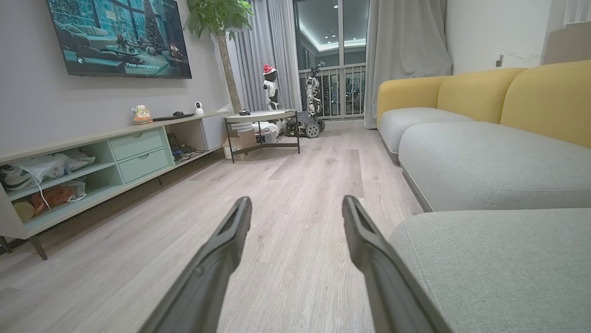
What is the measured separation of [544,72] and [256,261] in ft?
5.470

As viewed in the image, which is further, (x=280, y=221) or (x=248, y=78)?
(x=248, y=78)

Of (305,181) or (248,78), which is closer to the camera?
(305,181)

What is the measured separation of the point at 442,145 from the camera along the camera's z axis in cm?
102.1

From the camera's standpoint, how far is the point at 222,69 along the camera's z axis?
3008mm

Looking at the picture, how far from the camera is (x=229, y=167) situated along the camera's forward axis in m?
2.260

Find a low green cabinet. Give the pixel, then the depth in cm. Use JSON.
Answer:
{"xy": [93, 157], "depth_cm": 139.1}

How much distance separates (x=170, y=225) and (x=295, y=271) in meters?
0.814

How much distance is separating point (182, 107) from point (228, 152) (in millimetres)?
652

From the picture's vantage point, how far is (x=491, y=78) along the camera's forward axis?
151.8 centimetres

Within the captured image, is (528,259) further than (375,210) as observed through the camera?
No

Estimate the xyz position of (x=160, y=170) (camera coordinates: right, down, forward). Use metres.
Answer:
(-1.006, 0.026, 1.727)

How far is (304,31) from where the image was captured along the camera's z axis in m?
3.700

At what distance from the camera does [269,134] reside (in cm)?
300.9

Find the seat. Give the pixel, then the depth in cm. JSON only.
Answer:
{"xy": [498, 263], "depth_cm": 32.7}

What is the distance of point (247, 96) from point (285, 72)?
2.298ft

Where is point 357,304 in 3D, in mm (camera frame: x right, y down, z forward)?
(190, 415, 701)

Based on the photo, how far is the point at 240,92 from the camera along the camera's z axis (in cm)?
327.5

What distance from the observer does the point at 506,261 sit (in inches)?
12.94
